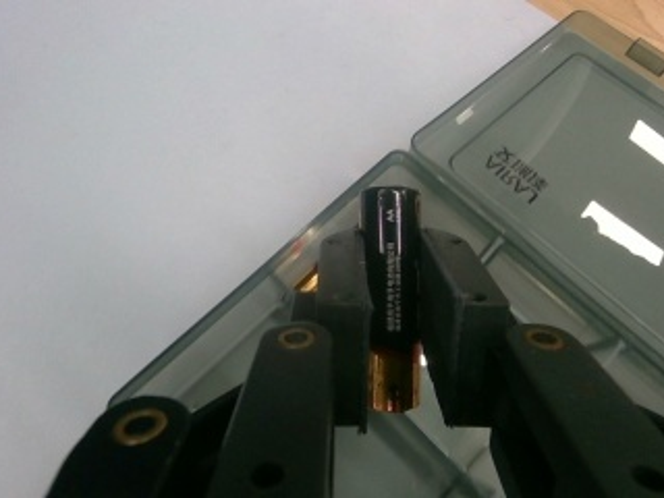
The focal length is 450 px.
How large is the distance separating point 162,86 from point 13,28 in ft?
0.302

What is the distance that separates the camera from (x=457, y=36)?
9.10 inches

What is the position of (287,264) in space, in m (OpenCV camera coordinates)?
(-0.015, 0.005, 0.160)

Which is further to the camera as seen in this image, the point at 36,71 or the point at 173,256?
the point at 36,71

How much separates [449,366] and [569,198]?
14.7 cm

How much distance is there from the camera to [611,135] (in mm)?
203

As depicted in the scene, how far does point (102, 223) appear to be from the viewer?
20.2cm

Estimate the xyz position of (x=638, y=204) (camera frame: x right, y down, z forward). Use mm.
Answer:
(135, -20, 193)

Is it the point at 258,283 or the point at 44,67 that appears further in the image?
the point at 44,67

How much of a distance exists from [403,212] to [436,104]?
13.5cm

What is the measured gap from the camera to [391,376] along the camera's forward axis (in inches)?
3.86

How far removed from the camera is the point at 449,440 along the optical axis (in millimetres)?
163

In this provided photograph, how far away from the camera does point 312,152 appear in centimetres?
21.0

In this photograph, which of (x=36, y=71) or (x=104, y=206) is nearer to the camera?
(x=104, y=206)

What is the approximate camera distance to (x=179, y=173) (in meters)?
0.209

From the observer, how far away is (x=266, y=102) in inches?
8.69

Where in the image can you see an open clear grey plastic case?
[573, 156]

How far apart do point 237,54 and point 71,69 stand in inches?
3.31
